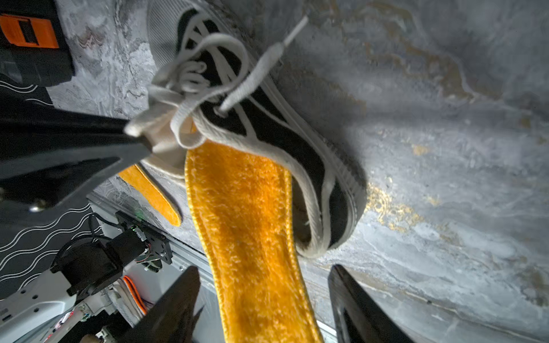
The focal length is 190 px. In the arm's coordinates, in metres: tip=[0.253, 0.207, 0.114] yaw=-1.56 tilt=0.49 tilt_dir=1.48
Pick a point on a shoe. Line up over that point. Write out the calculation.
Shoe: pixel (189, 54)
Spot straight below the gripper: (289, 239)
Error right in the picture ≈ -0.080 m
Error up in the picture ≈ 0.097 m
Picture right, in the arm's axes = (cos(yaw), sin(yaw)) = (cos(-1.56), sin(-1.56)) = (0.011, -1.000)
Picture up, in the arm's axes = (-sin(yaw), cos(yaw)) = (1.000, 0.011)
Move = error right * picture right + error up * picture up = -0.080 * (0.011, -1.000) + 0.097 * (1.000, 0.011) = (0.096, 0.081) m
New position = tip + move = (0.253, 0.207) + (0.096, 0.081) = (0.349, 0.288) m
Distance to move = sqrt(0.096^2 + 0.081^2) = 0.126 m
Lined up to begin with (within 0.02 m)? 0.126 >= 0.02, so no
